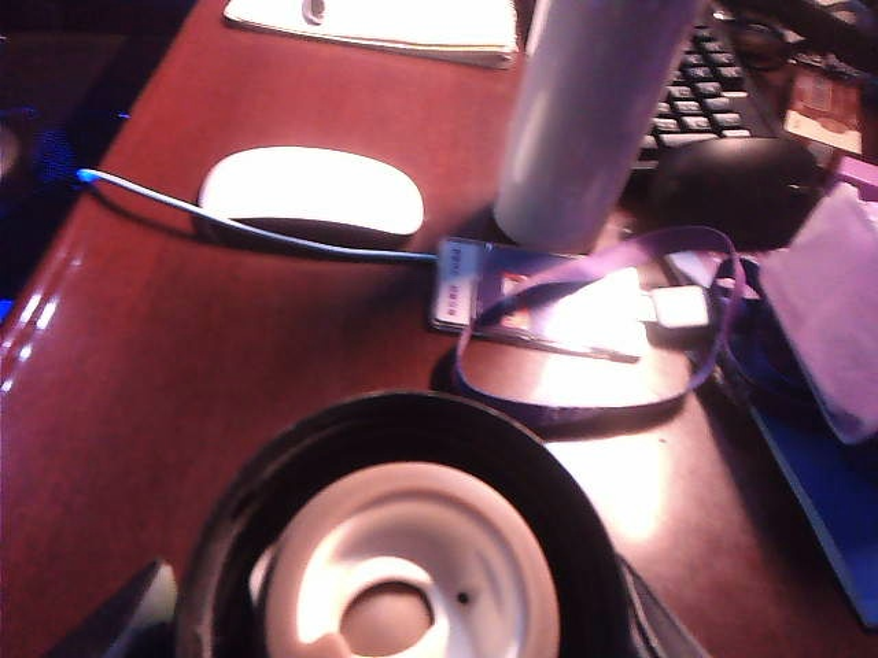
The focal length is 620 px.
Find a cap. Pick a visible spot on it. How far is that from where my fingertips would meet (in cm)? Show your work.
Where the fingertips would meet: at (388, 569), depth ≈ 9.6 cm
Cap: at (399, 550), depth ≈ 9.4 cm
Ahead = object depth − fingertip depth = 9.4 − 9.6 = -0.2 cm
Right of the fingertips ≈ 0.2 cm
Down from the fingertips ≈ -0.3 cm
Straight-line distance = √(ahead² + right² + down²) = √((-0.2)² + 0.2² + (-0.3)²) = 0.4 cm
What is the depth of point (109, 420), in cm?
24.1
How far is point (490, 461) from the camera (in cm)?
10.4
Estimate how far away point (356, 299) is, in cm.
30.1
